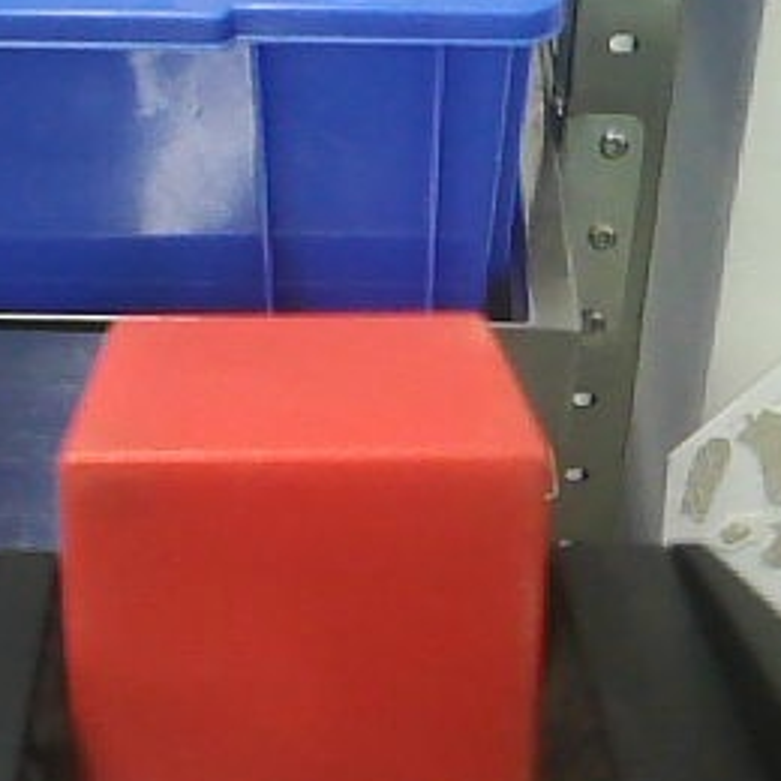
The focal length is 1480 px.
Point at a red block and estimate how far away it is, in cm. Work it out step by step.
Position in the image: (304, 500)
Edges: (64, 594), (542, 594)
Size in pixels = 542 - 64 = 478 px
Real size ≈ 3.4 cm
Depth = focal length * real size / size in pixels = 1480 * 3.4 / 478 = 10.5 cm
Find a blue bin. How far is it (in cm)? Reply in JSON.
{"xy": [235, 85], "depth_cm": 54.4}
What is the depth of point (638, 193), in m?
0.706
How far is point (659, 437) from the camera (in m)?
0.919
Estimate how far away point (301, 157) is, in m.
0.566
